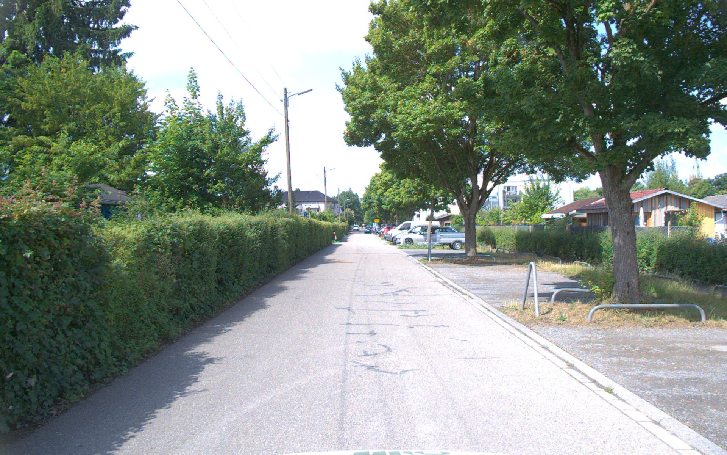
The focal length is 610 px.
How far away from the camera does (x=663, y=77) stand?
31.4 ft

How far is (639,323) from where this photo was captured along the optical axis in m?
9.56

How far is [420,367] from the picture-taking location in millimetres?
6546

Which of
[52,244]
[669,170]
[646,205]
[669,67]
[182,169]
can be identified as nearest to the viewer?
[52,244]

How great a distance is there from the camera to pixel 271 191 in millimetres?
23137

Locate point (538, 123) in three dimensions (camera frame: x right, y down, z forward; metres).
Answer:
(2.69, -1.52, 9.73)

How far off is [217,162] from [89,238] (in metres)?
16.7

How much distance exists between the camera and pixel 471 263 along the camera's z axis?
78.4 ft

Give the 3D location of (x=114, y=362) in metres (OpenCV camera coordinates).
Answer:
(-2.56, 1.33, 6.14)

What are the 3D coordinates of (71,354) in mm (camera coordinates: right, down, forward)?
(-2552, 1067, 5237)

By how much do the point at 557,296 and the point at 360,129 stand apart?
11.7 metres

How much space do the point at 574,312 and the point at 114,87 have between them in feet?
61.3

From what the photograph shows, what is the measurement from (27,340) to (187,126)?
18180 millimetres

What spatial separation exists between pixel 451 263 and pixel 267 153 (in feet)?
27.2

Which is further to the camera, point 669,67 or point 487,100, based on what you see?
point 487,100

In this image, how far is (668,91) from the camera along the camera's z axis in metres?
9.58

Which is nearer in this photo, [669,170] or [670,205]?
[670,205]

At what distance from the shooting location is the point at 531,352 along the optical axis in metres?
7.50

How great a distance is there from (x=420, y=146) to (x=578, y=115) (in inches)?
577

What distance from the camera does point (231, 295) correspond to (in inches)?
481

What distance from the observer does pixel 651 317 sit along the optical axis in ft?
32.4

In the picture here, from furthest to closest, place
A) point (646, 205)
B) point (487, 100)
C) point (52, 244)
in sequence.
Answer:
point (646, 205), point (487, 100), point (52, 244)
